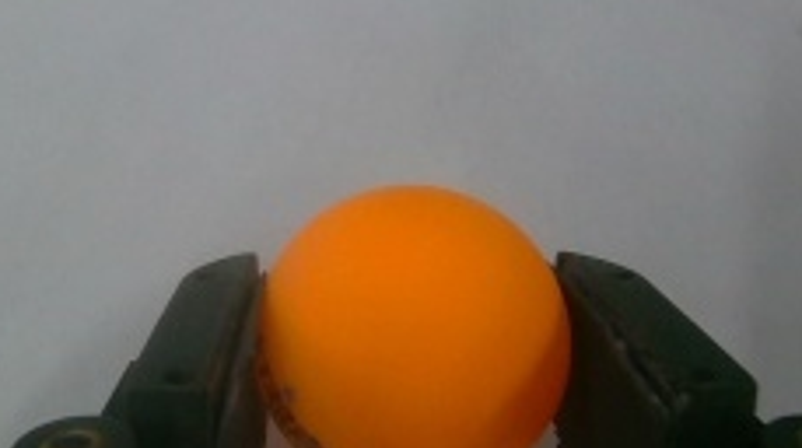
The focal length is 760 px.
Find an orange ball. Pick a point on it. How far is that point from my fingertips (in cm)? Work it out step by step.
Where the fingertips would meet: at (398, 320), depth: about 11.4 cm
Orange ball: at (411, 313), depth: about 7.2 cm
Forward = object depth - fingertip depth = 7.2 - 11.4 = -4.2 cm
Right of the fingertips: about -0.2 cm
Down from the fingertips: about -0.3 cm
Total distance = sqrt(forward^2 + right^2 + down^2) = sqrt((-4.2)^2 + (-0.2)^2 + (-0.3)^2) = 4.2 cm
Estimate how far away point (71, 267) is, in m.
0.127
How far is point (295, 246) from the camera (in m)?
0.081
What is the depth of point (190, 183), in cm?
13.9
